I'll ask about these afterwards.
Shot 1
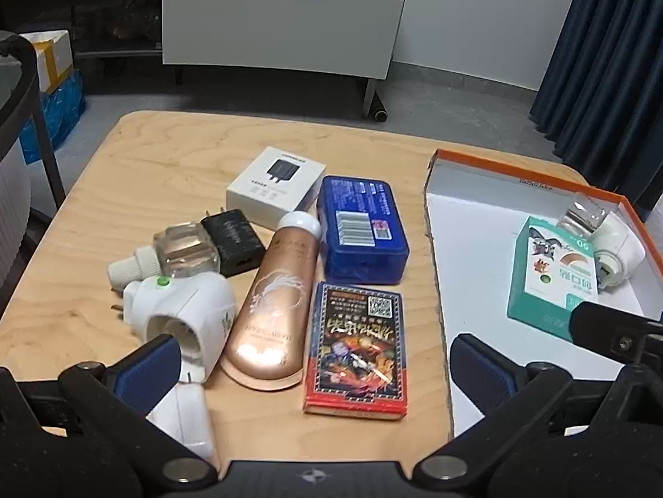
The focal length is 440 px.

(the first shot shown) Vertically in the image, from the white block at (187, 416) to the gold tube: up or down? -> Up
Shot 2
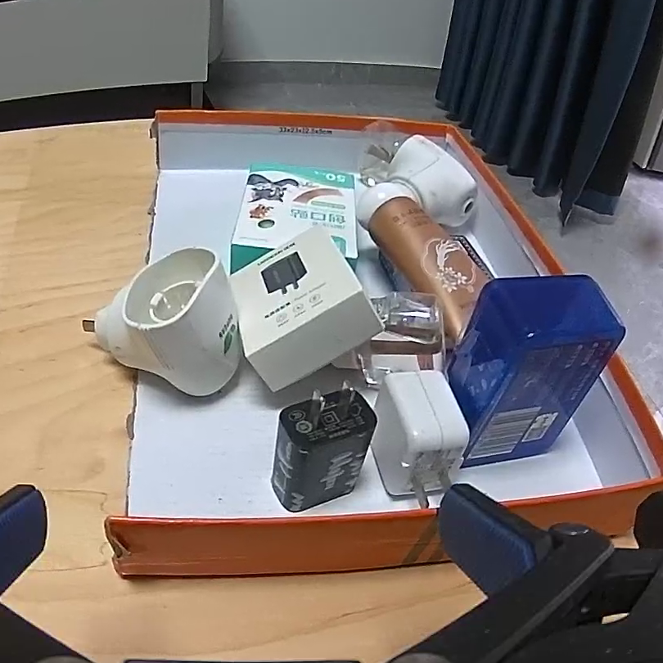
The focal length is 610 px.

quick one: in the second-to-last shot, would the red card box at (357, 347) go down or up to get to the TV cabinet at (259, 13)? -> Up
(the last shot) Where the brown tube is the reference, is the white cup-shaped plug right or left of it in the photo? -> Left
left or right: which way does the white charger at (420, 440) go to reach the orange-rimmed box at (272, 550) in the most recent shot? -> Left
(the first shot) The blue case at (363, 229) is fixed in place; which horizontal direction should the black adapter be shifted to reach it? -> Right
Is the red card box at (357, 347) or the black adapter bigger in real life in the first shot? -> The red card box
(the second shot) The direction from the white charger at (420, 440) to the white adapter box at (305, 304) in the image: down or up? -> Up
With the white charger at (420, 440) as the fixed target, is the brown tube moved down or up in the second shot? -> Down
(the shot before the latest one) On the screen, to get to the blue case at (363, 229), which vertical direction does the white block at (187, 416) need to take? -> Up
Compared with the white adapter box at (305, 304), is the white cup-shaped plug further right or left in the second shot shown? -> Left
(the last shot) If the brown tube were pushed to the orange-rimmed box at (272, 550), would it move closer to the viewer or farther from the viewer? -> Closer
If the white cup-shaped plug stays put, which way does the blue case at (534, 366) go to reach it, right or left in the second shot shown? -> Left
